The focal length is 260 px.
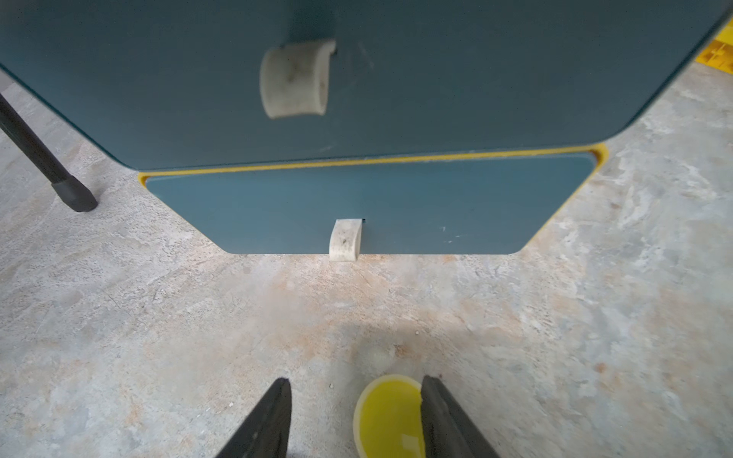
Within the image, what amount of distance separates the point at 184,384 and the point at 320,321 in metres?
0.09

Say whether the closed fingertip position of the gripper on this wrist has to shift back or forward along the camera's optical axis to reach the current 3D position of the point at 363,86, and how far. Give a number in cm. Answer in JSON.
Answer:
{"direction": "back", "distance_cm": 2.8}

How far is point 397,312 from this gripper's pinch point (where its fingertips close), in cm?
5.8

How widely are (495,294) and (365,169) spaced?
0.10 m

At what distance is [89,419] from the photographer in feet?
0.49

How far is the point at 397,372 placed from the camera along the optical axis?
13.3 centimetres

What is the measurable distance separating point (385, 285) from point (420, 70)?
0.11 metres

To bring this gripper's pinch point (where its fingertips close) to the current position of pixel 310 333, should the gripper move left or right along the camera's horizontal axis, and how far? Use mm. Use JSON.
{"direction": "left", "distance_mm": 27}

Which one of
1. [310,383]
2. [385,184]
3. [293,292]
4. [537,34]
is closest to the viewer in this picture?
[537,34]

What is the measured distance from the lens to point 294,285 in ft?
0.54

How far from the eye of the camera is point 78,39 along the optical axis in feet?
0.21

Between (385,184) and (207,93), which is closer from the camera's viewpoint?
(207,93)

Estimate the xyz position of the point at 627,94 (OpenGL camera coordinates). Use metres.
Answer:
(0.069, 0.035, -0.066)

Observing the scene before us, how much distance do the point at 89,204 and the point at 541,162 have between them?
0.33m

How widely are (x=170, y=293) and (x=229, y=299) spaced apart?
4.6cm

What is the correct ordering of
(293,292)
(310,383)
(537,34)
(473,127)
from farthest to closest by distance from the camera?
(293,292) > (310,383) > (473,127) > (537,34)

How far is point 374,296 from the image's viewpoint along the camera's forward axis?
153mm

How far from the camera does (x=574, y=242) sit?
0.485 ft

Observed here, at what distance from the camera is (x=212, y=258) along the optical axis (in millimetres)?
184

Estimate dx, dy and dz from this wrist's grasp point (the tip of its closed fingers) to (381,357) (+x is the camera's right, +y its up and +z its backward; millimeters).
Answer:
(13, -8, -43)

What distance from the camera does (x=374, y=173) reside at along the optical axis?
0.10 m

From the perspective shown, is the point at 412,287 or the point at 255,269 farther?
the point at 255,269

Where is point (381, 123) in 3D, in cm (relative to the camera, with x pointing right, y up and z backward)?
(0.7, 3.3, -7.7)

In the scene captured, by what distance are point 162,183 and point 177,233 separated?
4.18 inches

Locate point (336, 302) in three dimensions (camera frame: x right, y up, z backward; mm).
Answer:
(-12, -35, -155)

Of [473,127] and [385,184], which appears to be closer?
[473,127]

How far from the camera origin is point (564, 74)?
6.2 centimetres
